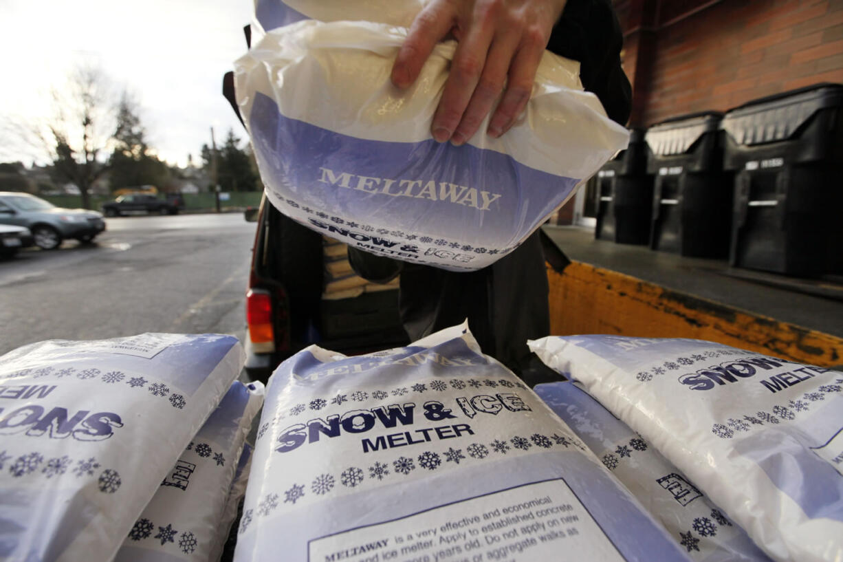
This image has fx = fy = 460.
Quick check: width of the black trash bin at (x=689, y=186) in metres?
0.69 m
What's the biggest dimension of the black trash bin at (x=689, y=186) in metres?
1.25 m
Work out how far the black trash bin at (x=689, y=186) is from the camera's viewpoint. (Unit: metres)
4.09 m
